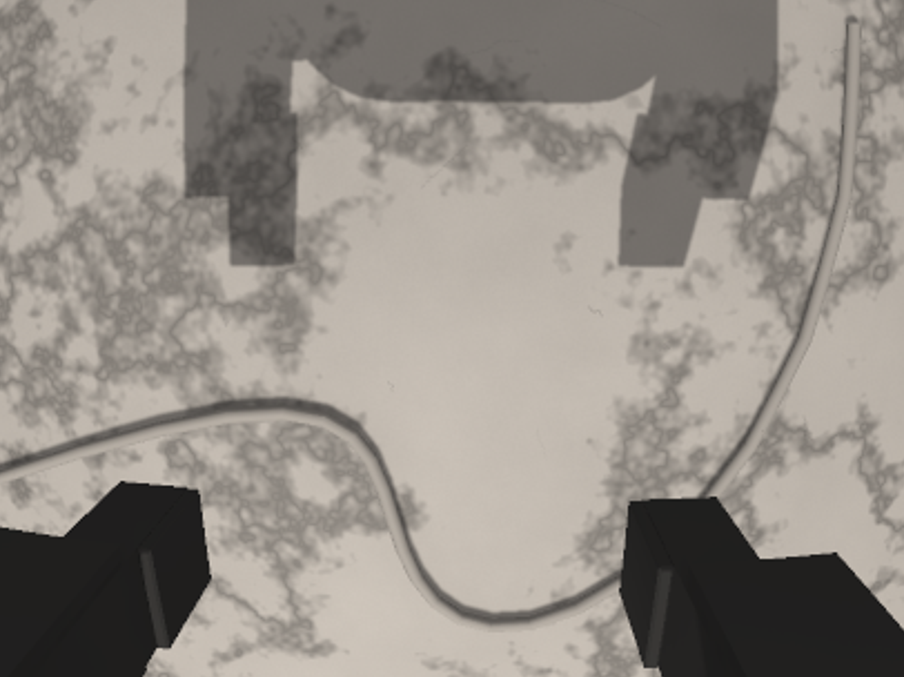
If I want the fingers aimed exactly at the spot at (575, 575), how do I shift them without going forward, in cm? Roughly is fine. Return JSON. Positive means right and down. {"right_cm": 4, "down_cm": 5}
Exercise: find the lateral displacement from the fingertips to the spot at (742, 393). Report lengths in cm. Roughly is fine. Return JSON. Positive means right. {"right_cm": 9}
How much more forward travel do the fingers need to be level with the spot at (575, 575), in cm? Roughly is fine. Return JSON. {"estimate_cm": 7}
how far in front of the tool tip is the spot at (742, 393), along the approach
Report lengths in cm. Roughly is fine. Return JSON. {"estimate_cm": 7}
